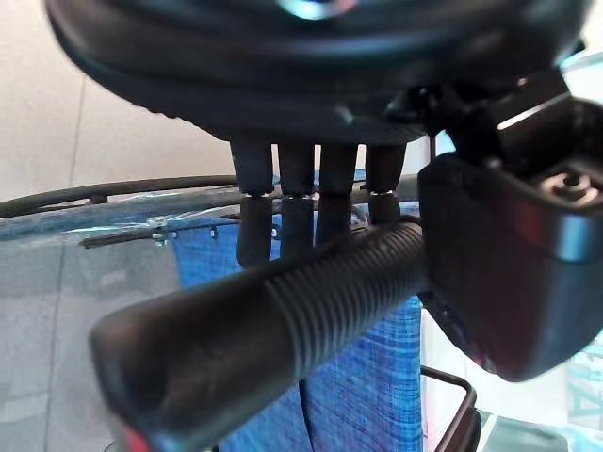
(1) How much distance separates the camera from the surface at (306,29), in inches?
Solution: About 1.6 in.
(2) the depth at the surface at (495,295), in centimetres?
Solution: About 6.7 cm.
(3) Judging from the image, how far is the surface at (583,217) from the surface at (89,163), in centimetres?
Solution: About 74.5 cm.
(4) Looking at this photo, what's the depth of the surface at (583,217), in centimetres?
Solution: About 5.0 cm.
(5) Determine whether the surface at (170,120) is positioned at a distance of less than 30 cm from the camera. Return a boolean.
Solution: False
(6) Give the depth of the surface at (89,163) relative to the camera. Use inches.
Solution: About 22.7 in.
